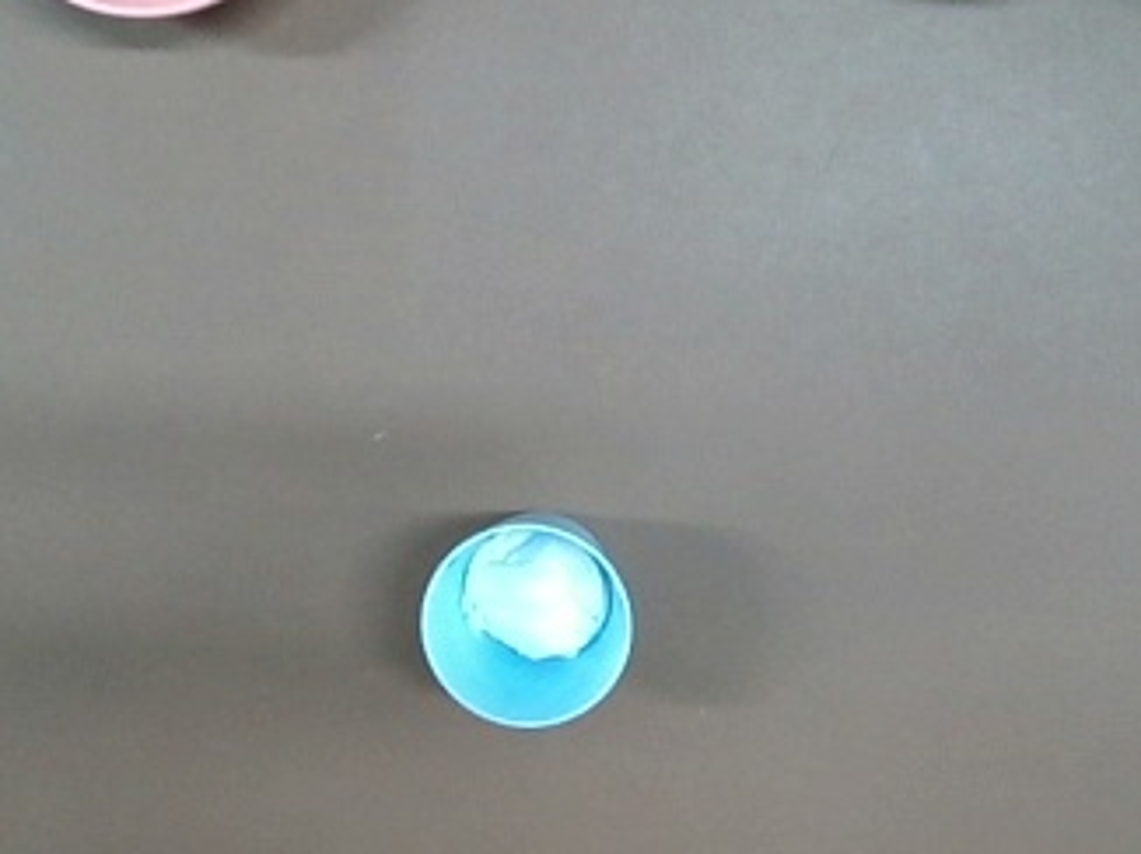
width (the light blue cup @ (526, 607)): 8.2 centimetres.
depth of the light blue cup @ (526, 607): 55.1 centimetres.
